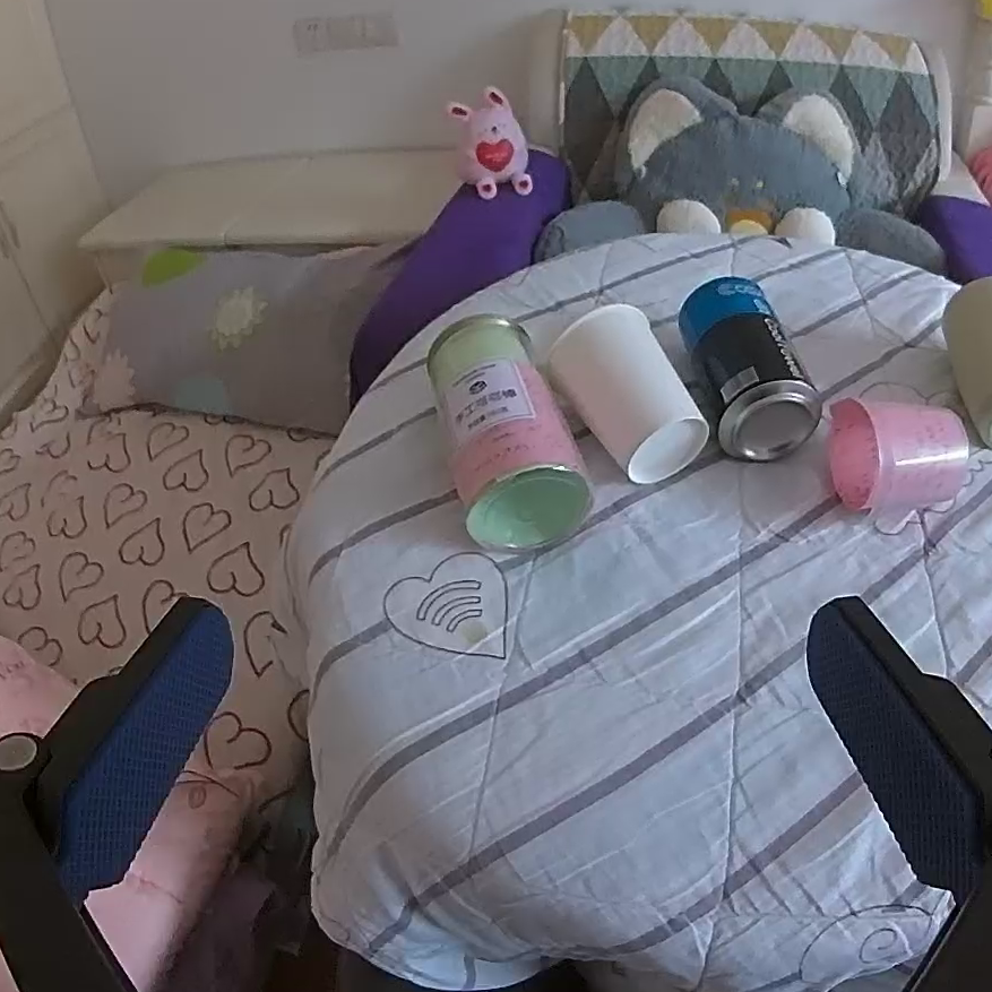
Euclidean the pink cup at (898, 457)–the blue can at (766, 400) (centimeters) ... 8.0
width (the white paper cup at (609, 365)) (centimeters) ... 5.6
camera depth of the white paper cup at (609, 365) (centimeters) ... 38.2
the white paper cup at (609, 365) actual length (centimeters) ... 10.3
